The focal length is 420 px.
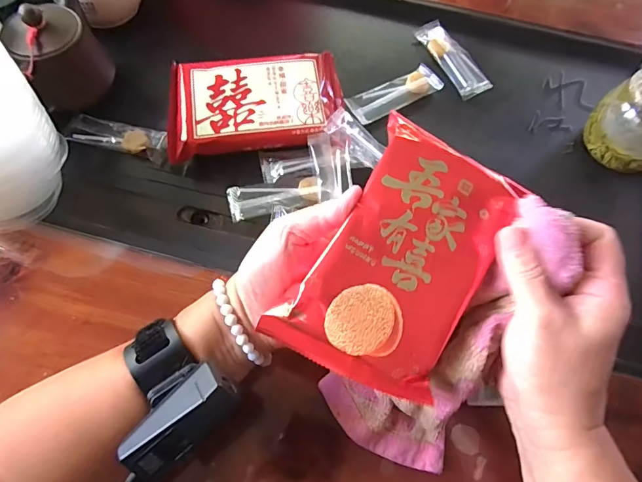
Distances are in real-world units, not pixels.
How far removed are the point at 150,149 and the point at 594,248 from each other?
0.389m

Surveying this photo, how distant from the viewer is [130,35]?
48.1cm

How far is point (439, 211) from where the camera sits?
0.847 feet

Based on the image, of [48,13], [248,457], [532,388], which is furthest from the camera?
[48,13]

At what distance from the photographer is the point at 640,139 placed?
1.329ft

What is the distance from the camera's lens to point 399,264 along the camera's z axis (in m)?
0.257

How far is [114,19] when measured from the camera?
47.5cm

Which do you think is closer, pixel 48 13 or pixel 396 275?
pixel 396 275

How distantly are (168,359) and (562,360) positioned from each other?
23.0cm

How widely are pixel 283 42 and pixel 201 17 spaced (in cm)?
10.6

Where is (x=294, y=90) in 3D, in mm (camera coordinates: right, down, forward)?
(-27, -151, 418)

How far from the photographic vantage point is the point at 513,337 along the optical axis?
24.4 cm

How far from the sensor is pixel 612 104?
40.8 cm

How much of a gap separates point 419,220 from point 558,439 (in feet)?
0.474

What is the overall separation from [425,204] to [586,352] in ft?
0.391

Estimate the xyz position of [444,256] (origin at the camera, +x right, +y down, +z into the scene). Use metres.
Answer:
(0.077, 0.010, 0.258)

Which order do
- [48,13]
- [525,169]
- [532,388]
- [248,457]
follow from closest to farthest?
[532,388] → [248,457] → [48,13] → [525,169]

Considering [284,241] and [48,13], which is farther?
[48,13]

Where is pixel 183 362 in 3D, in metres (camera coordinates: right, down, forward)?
(-0.087, 0.077, 0.264)

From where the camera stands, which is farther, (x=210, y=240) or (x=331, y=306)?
(x=210, y=240)

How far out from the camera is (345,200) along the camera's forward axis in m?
0.260

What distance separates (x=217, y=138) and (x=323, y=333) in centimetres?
23.8

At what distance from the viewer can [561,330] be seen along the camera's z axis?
22.7 centimetres
